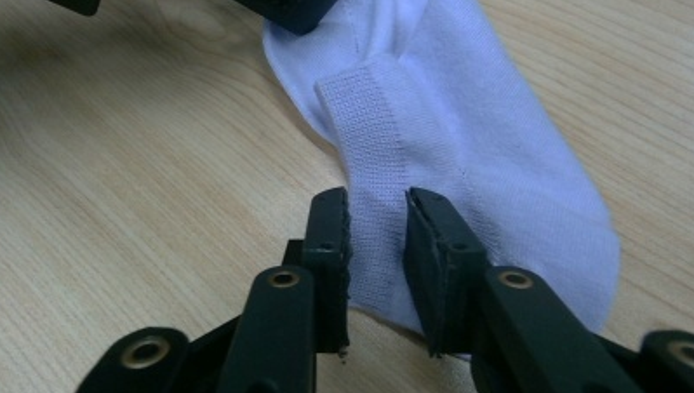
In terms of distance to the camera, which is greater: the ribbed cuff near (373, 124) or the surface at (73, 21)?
Looks like the surface at (73, 21).

